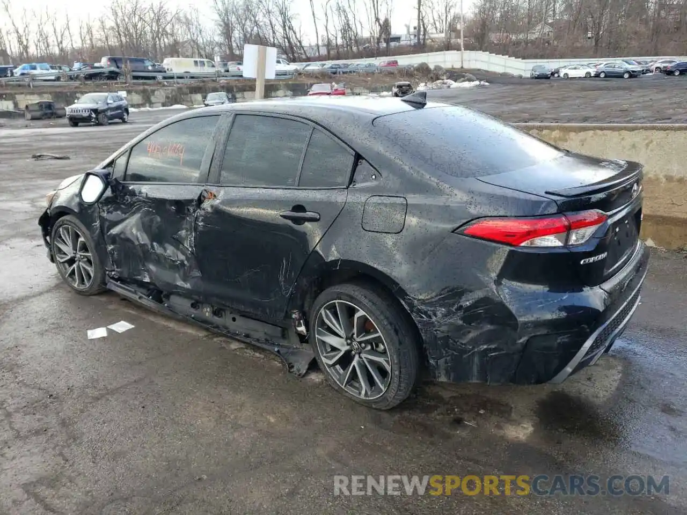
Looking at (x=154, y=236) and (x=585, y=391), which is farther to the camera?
(x=154, y=236)

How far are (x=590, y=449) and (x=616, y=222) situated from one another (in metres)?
1.18

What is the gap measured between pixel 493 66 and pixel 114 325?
70.5 m

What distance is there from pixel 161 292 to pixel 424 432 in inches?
96.4

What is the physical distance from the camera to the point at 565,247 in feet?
8.61

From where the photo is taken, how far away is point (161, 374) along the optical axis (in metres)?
3.75

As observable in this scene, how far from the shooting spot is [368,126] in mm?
3219

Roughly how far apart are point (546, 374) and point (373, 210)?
1.22 m

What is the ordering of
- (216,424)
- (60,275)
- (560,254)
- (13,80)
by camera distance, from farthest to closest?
(13,80)
(60,275)
(216,424)
(560,254)

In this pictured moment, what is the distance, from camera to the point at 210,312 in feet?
13.2

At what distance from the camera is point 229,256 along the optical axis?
3.65m

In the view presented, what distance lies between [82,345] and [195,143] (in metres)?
1.78

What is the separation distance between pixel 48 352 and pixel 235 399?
168cm

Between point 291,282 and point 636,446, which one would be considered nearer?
point 636,446

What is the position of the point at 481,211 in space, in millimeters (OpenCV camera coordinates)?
(676, -224, 2689)

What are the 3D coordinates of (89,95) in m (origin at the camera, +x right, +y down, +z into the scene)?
(-14.12, -8.99, 30.55)

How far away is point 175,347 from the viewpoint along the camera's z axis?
4.13 meters

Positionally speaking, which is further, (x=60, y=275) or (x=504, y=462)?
(x=60, y=275)

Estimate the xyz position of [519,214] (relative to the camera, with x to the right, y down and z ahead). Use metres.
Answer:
(0.84, -0.21, 2.62)

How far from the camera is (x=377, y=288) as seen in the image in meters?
3.06

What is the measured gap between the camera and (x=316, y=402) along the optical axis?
335cm

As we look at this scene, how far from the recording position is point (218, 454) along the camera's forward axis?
2900 mm

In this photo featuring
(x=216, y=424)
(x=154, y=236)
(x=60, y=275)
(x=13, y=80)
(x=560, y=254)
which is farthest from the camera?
(x=13, y=80)
